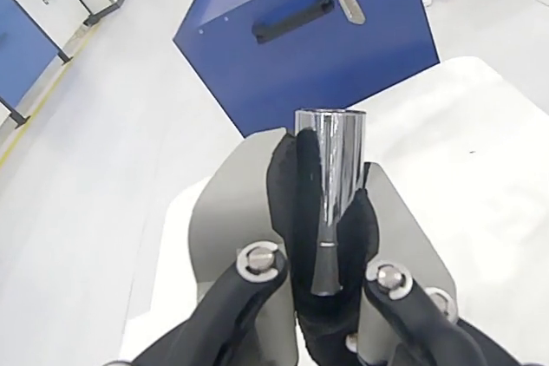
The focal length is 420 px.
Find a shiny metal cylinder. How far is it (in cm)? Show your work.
Pixel: (340, 130)
Edges: (329, 110), (329, 294)
Span in pixels = 294 − 110 = 184 px
Real span ≈ 4.9 cm
Distance = focal length × real span ÷ span in pixels = 420 × 4.9 ÷ 184 = 11.2 cm
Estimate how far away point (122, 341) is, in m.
1.41
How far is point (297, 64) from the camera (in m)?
0.72
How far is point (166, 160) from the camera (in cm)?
219.2
